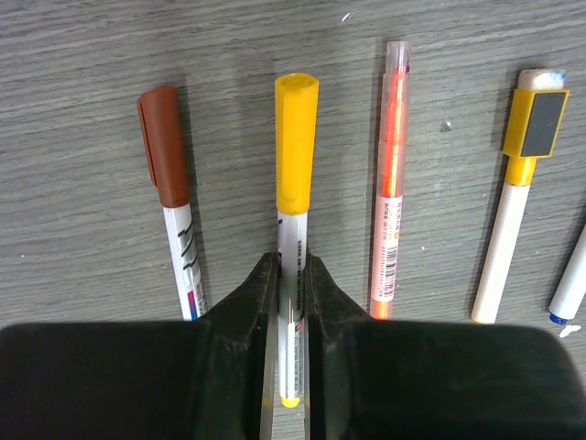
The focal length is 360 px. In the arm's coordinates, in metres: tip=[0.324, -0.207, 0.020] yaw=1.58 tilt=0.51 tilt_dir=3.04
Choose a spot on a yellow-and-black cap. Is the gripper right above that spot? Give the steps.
Yellow-and-black cap: at (531, 128)
Spot straight below the gripper: (287, 262)
Gap right in the picture ≈ 0.085 m
Gap up in the picture ≈ 0.056 m
Picture right, in the arm's axes = (cos(yaw), sin(yaw)) = (cos(1.58), sin(1.58)) = (-0.009, 1.000)
Picture up, in the arm's axes = (-sin(yaw), cos(yaw)) = (-1.000, -0.009)
Move = gap right · picture right + gap up · picture up = 0.085 · (-0.009, 1.000) + 0.056 · (-1.000, -0.009) = (-0.057, 0.084) m
Goal = tip + move = (0.324, -0.207) + (-0.057, 0.084) = (0.267, -0.123) m
Length of the move = √((-0.057)² + 0.084²) = 0.102 m
Lined up (within 0.02 m)? 0.102 ≥ 0.02, so no
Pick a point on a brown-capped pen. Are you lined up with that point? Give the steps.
Brown-capped pen: at (165, 156)
Spot straight below the gripper: (287, 262)
Gap right in the picture ≈ -0.045 m
Gap up in the picture ≈ 0.045 m
Picture right, in the arm's axes = (cos(yaw), sin(yaw)) = (cos(1.58), sin(1.58)) = (-0.009, 1.000)
Picture up, in the arm's axes = (-sin(yaw), cos(yaw)) = (-1.000, -0.009)
Move = gap right · picture right + gap up · picture up = -0.045 · (-0.009, 1.000) + 0.045 · (-1.000, -0.009) = (-0.045, -0.045) m
Goal = tip + move = (0.324, -0.207) + (-0.045, -0.045) = (0.279, -0.252) m
Length of the move = √((-0.045)² + (-0.045)²) = 0.064 m
Lined up (within 0.02 m)? 0.064 ≥ 0.02, so no
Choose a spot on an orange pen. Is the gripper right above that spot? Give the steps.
Orange pen: at (394, 166)
Spot straight below the gripper: (287, 262)
Gap right in the picture ≈ 0.038 m
Gap up in the picture ≈ 0.042 m
Picture right, in the arm's axes = (cos(yaw), sin(yaw)) = (cos(1.58), sin(1.58)) = (-0.009, 1.000)
Picture up, in the arm's axes = (-sin(yaw), cos(yaw)) = (-1.000, -0.009)
Move = gap right · picture right + gap up · picture up = 0.038 · (-0.009, 1.000) + 0.042 · (-1.000, -0.009) = (-0.042, 0.038) m
Goal = tip + move = (0.324, -0.207) + (-0.042, 0.038) = (0.282, -0.169) m
Length of the move = √((-0.042)² + 0.038²) = 0.057 m
Lined up (within 0.02 m)? 0.057 ≥ 0.02, so no
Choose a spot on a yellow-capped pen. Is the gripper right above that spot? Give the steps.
Yellow-capped pen: at (297, 128)
Spot straight below the gripper: (287, 262)
Gap right in the picture ≈ 0.001 m
Gap up in the picture ≈ 0.058 m
Picture right, in the arm's axes = (cos(yaw), sin(yaw)) = (cos(1.58), sin(1.58)) = (-0.009, 1.000)
Picture up, in the arm's axes = (-sin(yaw), cos(yaw)) = (-1.000, -0.009)
Move = gap right · picture right + gap up · picture up = 0.001 · (-0.009, 1.000) + 0.058 · (-1.000, -0.009) = (-0.058, 0.000) m
Goal = tip + move = (0.324, -0.207) + (-0.058, 0.000) = (0.266, -0.207) m
Length of the move = √((-0.058)² + 0.000²) = 0.058 m
Lined up (within 0.02 m)? 0.058 ≥ 0.02, so no
